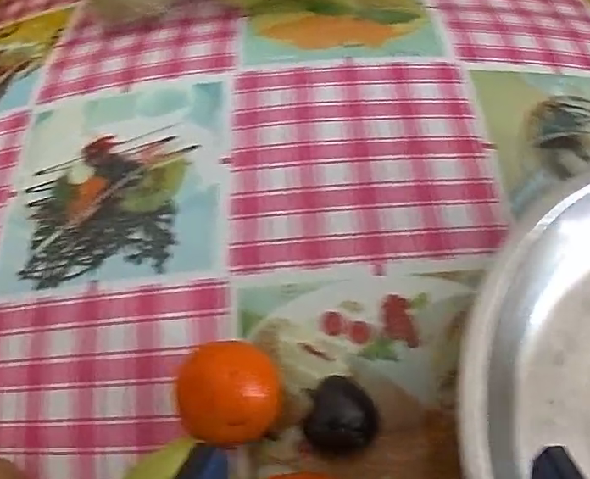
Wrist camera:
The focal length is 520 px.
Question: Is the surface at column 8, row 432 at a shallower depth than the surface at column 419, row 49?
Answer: yes

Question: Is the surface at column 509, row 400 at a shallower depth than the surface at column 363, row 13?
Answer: yes

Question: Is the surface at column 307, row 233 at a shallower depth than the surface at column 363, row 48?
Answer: yes

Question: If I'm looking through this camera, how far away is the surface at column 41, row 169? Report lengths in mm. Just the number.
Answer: 257

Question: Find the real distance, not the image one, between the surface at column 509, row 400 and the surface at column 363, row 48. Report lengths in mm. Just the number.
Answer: 207

